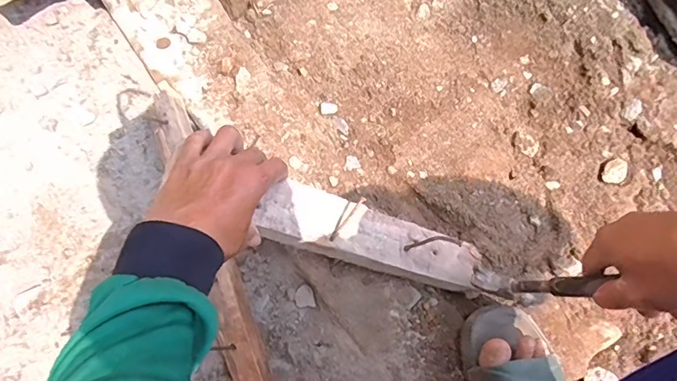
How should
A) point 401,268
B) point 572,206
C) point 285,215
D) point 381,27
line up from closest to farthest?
point 285,215 < point 401,268 < point 572,206 < point 381,27

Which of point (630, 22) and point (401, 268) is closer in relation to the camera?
point (401, 268)

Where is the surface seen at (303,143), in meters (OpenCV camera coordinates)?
(-0.047, -0.063, 0.621)

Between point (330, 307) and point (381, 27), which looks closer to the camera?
point (330, 307)

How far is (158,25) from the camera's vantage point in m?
0.649

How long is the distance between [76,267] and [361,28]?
0.514 meters

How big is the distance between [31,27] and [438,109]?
62.5 cm

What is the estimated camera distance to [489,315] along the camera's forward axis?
0.546 metres

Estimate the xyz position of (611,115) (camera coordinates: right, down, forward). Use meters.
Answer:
(0.385, -0.106, 0.655)

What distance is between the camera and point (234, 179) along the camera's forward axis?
368mm

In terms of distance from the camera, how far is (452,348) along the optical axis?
1.851ft

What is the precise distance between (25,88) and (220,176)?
488 millimetres

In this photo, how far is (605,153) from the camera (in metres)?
0.650

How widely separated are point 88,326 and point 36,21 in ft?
2.117

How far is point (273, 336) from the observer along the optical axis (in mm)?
609

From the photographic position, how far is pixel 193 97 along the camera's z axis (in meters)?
0.626

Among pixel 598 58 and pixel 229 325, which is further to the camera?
pixel 598 58

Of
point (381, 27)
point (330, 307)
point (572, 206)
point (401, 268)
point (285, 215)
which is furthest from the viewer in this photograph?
point (381, 27)

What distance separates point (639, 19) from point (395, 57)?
361mm

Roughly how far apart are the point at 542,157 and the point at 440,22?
0.254m

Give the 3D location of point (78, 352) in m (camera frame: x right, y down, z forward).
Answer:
(-0.135, 0.084, 0.242)

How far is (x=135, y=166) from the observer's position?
0.664 m

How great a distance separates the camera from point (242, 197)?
365mm
